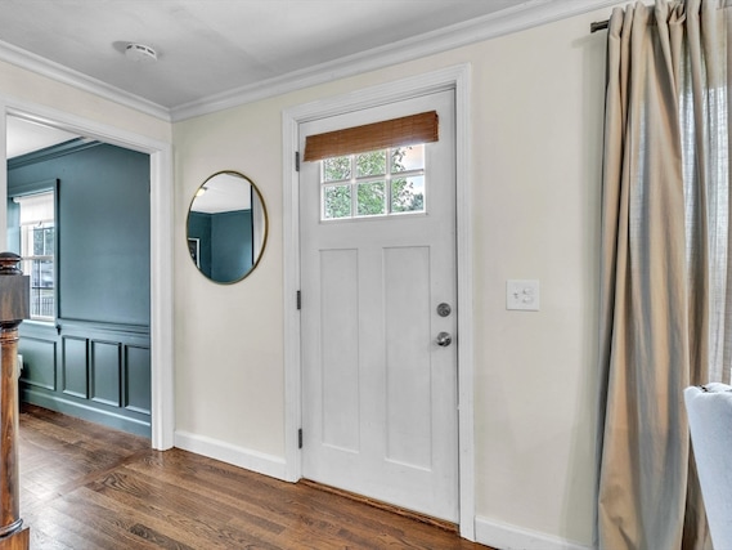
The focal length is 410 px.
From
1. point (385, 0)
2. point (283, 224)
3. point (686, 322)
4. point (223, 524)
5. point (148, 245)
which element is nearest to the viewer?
point (686, 322)

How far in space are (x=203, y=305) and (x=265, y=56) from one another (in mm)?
1617

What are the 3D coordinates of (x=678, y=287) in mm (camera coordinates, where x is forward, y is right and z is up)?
(1420, 1130, -46)

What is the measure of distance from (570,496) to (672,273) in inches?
39.7

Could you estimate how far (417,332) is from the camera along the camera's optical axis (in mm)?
2067

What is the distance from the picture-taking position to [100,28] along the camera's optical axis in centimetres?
194

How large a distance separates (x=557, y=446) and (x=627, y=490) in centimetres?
28

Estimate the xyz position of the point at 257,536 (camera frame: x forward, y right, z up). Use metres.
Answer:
(1.93, -0.51, -1.23)

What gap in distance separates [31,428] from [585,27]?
4641 millimetres

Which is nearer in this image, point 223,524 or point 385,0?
point 385,0

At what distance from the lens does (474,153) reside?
1.88m

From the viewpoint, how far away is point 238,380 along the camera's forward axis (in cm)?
266

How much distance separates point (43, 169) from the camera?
13.1 feet

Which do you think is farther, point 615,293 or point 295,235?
point 295,235

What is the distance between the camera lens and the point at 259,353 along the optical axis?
8.43 ft

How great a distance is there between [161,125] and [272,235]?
124 centimetres

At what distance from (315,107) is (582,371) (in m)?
1.92

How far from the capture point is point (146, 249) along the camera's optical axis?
320 cm

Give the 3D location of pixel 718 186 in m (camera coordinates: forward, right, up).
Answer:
(1.39, 1.25, 0.32)

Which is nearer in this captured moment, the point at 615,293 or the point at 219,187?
the point at 615,293

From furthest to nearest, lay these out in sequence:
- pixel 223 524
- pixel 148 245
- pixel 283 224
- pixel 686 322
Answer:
pixel 148 245 → pixel 283 224 → pixel 223 524 → pixel 686 322

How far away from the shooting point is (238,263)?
8.65 feet

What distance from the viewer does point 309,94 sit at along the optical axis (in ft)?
7.76
